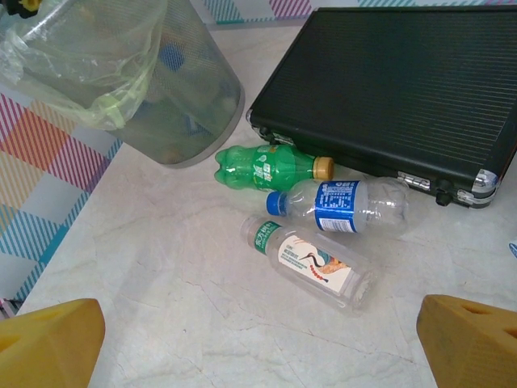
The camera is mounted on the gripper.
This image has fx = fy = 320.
(1) After mirroring the image top-to-bottom, is the blue-labelled bottle located at (343, 204) on the right or left side?
A. left
B. right
Solution: B
(2) In a mirror-image copy of this photo, is the blue-labelled bottle located at (343, 204) to the right or left of the gold-capped green bottle located at (263, 168)?
A. left
B. right
Solution: A
